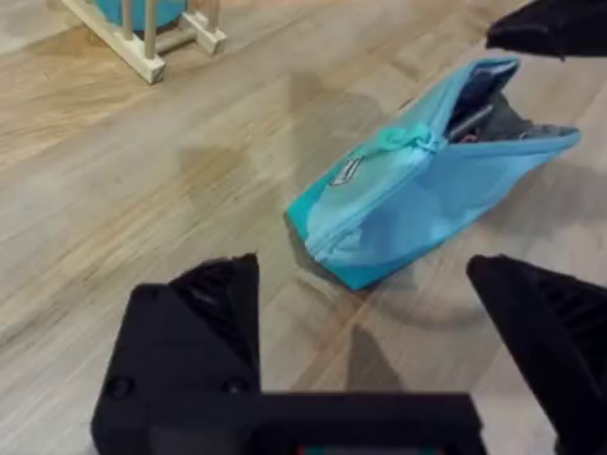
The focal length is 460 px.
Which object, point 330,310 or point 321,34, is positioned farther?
point 321,34

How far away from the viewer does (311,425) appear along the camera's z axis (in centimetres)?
7.7

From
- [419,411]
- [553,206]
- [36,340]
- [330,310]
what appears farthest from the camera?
[553,206]

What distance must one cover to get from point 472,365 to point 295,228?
15.4 centimetres

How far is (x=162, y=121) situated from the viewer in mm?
344

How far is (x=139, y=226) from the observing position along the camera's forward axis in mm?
295

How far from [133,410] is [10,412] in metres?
0.189

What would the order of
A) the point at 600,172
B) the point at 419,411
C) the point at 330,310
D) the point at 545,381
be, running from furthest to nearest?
the point at 600,172, the point at 330,310, the point at 545,381, the point at 419,411

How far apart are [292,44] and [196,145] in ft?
0.530

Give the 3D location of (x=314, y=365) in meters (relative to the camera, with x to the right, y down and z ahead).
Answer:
(0.006, 0.086, 0.288)

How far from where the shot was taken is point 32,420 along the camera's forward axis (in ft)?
0.732

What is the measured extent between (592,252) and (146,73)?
1.328ft

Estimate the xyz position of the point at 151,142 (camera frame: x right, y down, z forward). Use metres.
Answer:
(-0.112, -0.063, 0.331)

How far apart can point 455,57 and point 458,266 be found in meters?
0.259

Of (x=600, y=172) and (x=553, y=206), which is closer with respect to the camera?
(x=553, y=206)

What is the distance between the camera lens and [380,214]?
0.925 ft

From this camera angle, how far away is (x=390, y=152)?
282 mm

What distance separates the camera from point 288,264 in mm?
318

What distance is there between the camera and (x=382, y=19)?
50.5 centimetres

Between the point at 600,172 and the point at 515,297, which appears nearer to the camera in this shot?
the point at 515,297

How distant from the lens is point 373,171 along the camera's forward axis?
286mm

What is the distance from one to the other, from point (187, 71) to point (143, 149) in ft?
0.304

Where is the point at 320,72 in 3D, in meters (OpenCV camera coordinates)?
(0.015, -0.143, 0.431)
